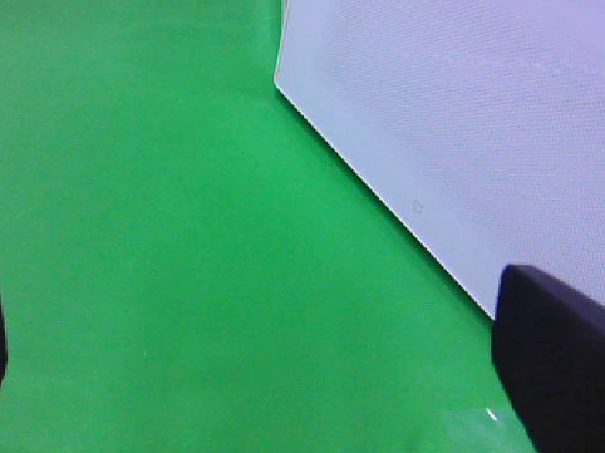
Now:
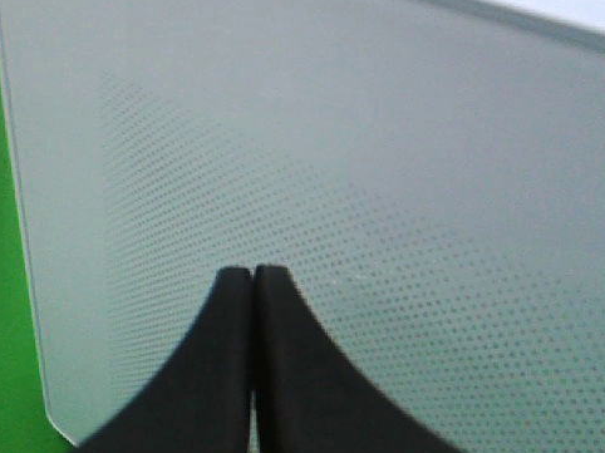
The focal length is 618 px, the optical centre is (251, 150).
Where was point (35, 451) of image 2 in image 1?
[263, 99]
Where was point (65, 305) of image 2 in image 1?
[308, 5]
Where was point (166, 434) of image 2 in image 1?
on the gripper
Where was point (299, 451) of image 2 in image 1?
on the gripper
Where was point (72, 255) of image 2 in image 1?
out of view
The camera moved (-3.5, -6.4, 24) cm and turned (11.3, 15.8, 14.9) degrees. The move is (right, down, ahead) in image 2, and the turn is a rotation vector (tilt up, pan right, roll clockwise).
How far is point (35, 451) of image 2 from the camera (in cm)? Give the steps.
Match in image 1: (263, 99)
Lens distortion: small
With the camera's turn undone = (263, 99) rotated by (-11.3, -15.8, -14.9) degrees = (92, 243)
Shift in y = 243 - 451 = -208 px
Pixels from centre = 243 - 150 = 93 px
Depth = (focal length * move down - pixels from centre * move ahead) / shift = (618 * (-6.4) - 93 * 24) / (-208) = (-3955.2 - 2232) / (-208) = -6187.2 / (-208) = 29.7 cm
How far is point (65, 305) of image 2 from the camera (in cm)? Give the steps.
Match in image 1: (308, 5)
Lens distortion: small
With the camera's turn undone = (308, 5) rotated by (-11.3, -15.8, -14.9) degrees = (115, 140)
Shift in y = 140 - 305 = -165 px
Pixels from centre = 140 - 150 = -10 px
Depth = (focal length * move down - pixels from centre * move ahead) / shift = (618 * (-6.4) - (-10) * 24) / (-165) = (-3955.2 - (-240)) / (-165) = -3715.2 / (-165) = 22.5 cm
